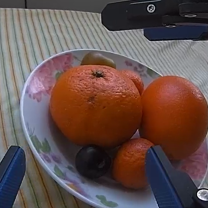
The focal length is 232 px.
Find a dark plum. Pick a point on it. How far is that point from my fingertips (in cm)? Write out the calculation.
Where the fingertips would meet: at (84, 149), depth ~ 13.1 cm
Dark plum: at (93, 161), depth ~ 15.1 cm
Ahead = object depth - fingertip depth = 15.1 - 13.1 = 2.0 cm
Right of the fingertips ~ 0.6 cm
Down from the fingertips ~ 1.4 cm
Total distance = sqrt(ahead**2 + right**2 + down**2) = sqrt(2.0**2 + 0.6**2 + 1.4**2) = 2.5 cm
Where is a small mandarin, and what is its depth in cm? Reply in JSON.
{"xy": [129, 163], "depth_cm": 15.0}
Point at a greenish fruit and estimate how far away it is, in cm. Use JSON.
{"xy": [98, 59], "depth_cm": 21.8}
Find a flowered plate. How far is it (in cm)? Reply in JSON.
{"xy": [37, 140], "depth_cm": 15.2}
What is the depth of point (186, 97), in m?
0.171
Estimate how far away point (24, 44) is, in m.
0.270
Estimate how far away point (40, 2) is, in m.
0.500
